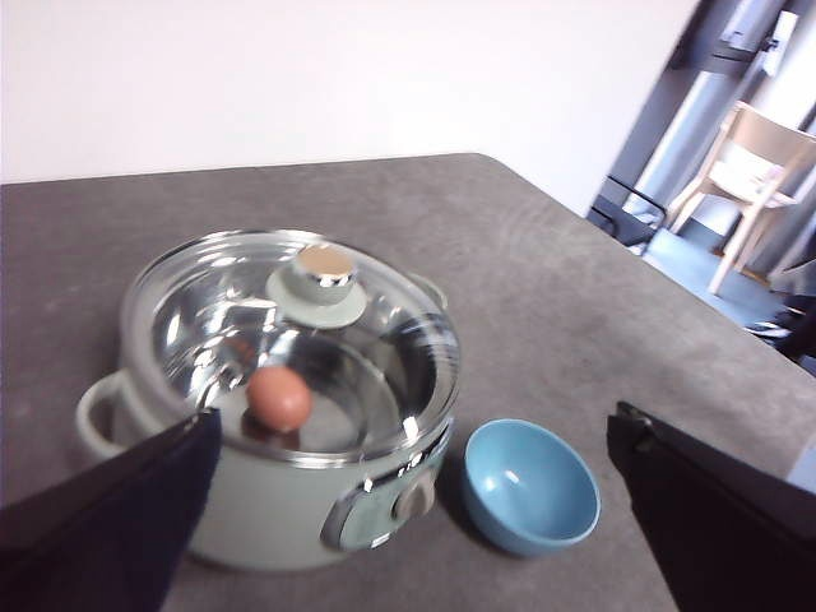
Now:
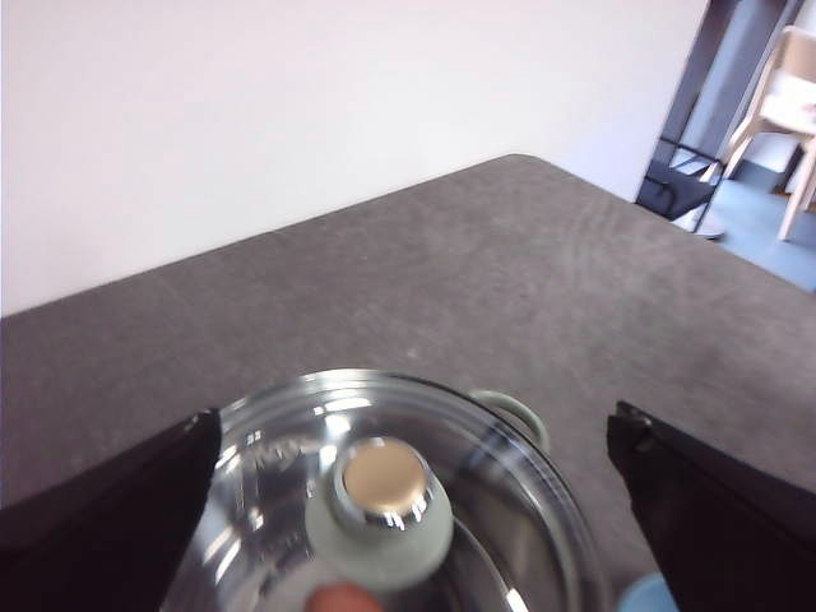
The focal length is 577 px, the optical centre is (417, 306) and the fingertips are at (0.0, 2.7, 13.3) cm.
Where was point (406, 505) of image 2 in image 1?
[335, 276]
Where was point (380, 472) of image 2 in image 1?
[324, 259]
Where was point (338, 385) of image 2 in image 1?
[302, 239]
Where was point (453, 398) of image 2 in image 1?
[384, 266]
